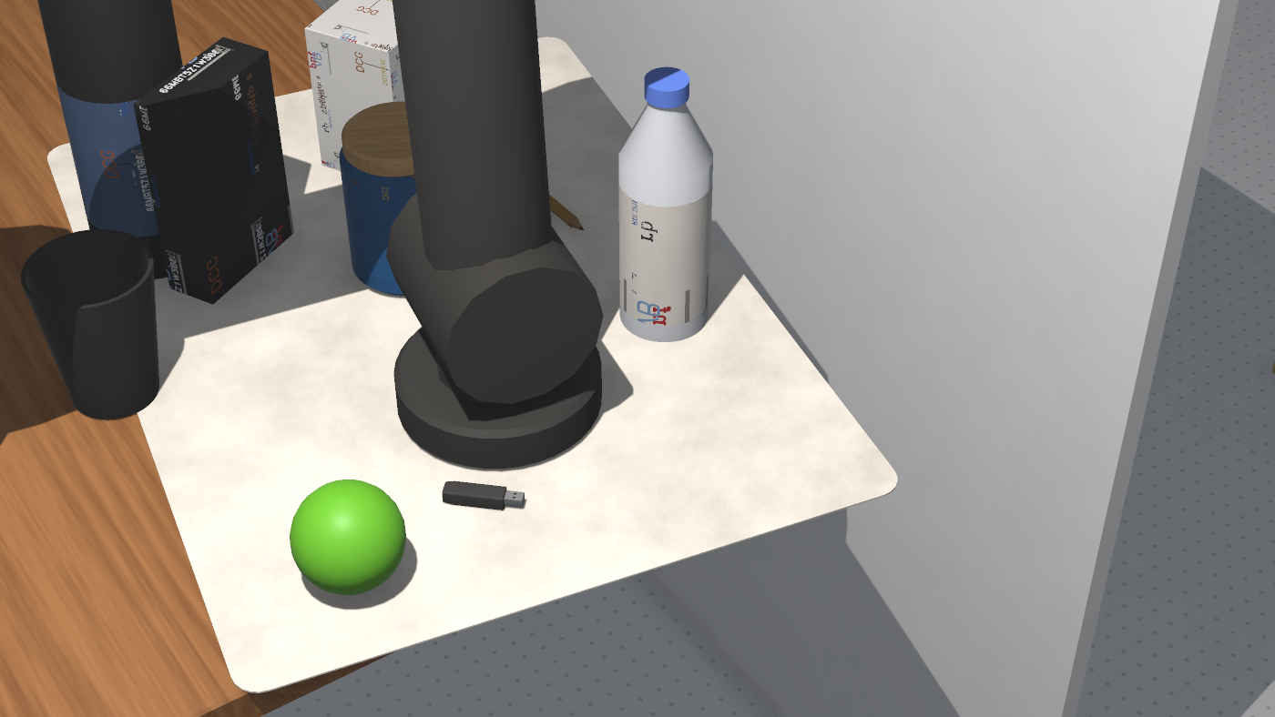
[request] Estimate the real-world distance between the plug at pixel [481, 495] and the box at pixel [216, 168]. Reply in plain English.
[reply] A string stretched from the plug at pixel [481, 495] to the box at pixel [216, 168] would measure 32 centimetres.
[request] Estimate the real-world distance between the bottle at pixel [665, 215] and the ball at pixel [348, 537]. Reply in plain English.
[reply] A string stretched from the bottle at pixel [665, 215] to the ball at pixel [348, 537] would measure 32 centimetres.
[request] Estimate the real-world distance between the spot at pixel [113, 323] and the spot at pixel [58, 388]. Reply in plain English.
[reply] A string stretched from the spot at pixel [113, 323] to the spot at pixel [58, 388] would measure 12 centimetres.
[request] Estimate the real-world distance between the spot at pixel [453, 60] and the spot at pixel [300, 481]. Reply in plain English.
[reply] A string stretched from the spot at pixel [453, 60] to the spot at pixel [300, 481] would measure 32 centimetres.
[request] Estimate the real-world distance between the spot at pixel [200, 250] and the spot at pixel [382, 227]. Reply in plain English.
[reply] A string stretched from the spot at pixel [200, 250] to the spot at pixel [382, 227] would measure 13 centimetres.
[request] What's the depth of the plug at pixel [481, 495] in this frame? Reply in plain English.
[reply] Judging by eye, the plug at pixel [481, 495] is 126 centimetres from the camera.
